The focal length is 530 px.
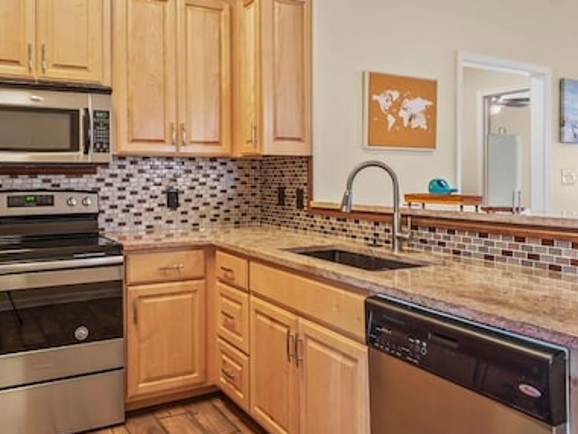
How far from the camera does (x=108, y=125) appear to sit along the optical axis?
263cm

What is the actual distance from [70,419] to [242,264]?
1037 millimetres

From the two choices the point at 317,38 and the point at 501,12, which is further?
the point at 501,12

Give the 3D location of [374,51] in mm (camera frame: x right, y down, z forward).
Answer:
(503, -981, 3120)

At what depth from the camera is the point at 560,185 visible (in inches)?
164

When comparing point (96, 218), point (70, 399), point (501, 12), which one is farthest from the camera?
point (501, 12)

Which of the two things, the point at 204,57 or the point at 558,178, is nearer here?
the point at 204,57

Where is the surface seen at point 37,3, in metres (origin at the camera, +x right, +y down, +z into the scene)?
(-1.22, -1.03, 2.42)

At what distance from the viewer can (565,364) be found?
121 cm

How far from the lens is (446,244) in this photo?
220 centimetres

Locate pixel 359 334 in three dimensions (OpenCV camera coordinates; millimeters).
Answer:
(224, 376, 1782)

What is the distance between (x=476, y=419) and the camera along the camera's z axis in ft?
4.58

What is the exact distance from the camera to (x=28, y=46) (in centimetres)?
242

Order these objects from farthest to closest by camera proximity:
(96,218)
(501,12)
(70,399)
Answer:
1. (501,12)
2. (96,218)
3. (70,399)

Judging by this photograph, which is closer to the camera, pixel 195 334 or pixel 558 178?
pixel 195 334

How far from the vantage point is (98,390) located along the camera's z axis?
2.45 meters

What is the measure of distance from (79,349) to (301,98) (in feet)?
5.57

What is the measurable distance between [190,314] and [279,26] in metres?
1.58

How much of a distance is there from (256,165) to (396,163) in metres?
0.89

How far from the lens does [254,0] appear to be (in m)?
2.78

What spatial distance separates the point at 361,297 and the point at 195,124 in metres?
1.58

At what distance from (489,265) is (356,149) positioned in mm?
1283

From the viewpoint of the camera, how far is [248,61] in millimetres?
2860
